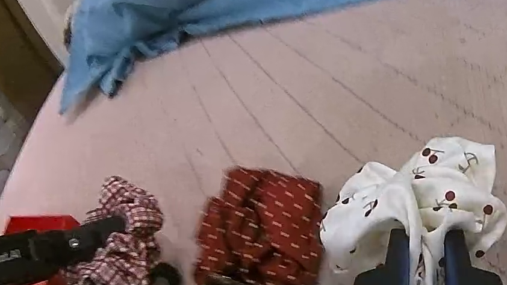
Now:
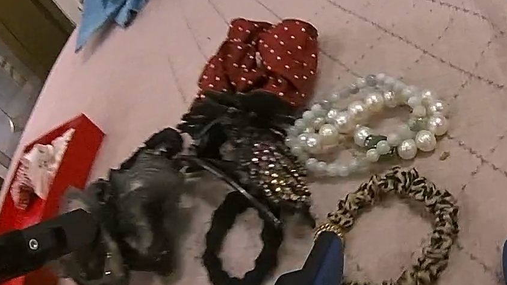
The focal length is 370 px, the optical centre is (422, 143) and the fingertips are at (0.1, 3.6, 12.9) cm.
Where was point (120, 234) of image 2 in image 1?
out of view
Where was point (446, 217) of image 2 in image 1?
out of view
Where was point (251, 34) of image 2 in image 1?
[250, 190]
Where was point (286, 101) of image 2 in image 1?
[297, 284]
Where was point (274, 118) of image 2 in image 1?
out of view
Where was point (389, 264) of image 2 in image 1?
out of view
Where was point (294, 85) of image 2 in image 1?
[303, 266]
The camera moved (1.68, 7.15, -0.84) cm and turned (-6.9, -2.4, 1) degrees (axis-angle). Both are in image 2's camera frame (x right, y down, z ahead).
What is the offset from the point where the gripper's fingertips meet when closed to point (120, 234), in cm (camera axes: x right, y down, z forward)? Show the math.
Same point in image 1: out of view, so can't triangulate
Depth by eye ≈ 13.9 cm
Right of the camera ≈ -15.6 cm
Down from the camera ≈ 4.7 cm
From the fingertips = (right, down, depth) - fingertips = (-15.6, 4.7, 13.9) - (0.1, 3.6, 12.9) = (-15.7, 1.1, 1.0) cm
Would closing now pinch that exact spot? no
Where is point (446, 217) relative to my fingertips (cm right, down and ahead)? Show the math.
Same point in image 1: out of view, so can't triangulate
Depth by eye ≈ 13.5 cm
Right of the camera = (x - centre x) * depth / focal length = (446 - 422) * 13.5 / 370 = 0.9 cm
Down from the camera = (y - centre y) * depth / focal length = (217 - 143) * 13.5 / 370 = 2.7 cm
From the fingertips = (right, down, depth) - fingertips = (0.9, 2.7, 13.5) - (0.1, 3.6, 12.9) = (0.8, -0.9, 0.6) cm
Would closing now pinch that exact spot? maybe
